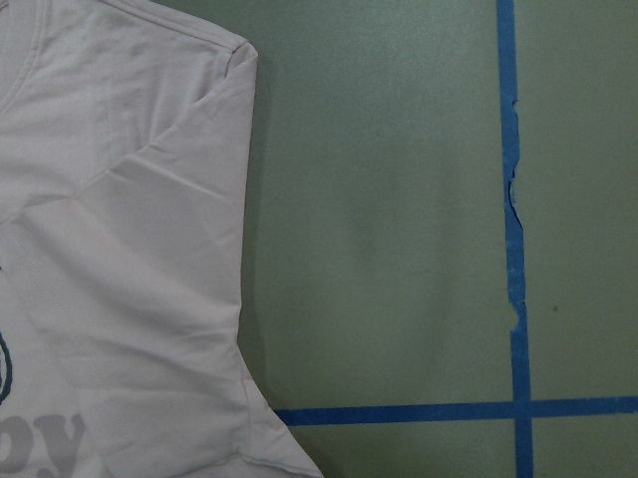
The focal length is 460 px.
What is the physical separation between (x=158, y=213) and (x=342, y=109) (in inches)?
4.93

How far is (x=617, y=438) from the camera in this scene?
261 mm

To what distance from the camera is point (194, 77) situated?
27.4 cm

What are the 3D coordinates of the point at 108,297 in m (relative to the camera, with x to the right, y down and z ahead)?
(-0.125, 0.035, 0.272)

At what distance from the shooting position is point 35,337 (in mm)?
273

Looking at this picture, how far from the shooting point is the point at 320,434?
0.880ft

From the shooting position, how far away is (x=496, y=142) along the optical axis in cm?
26.5

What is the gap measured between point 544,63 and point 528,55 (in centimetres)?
1.0

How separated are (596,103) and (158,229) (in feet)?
0.868

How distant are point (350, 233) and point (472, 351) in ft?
0.318

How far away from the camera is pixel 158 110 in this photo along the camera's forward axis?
27.5 cm

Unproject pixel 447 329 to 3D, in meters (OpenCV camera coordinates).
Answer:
(0.073, 0.053, 0.266)

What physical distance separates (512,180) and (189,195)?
0.188m

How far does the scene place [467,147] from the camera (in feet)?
0.873

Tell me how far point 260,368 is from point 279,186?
10.8 cm

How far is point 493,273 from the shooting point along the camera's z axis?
0.868 ft

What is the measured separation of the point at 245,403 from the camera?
0.859ft

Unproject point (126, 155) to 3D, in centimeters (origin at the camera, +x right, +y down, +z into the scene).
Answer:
(-11.6, -4.9, 27.5)
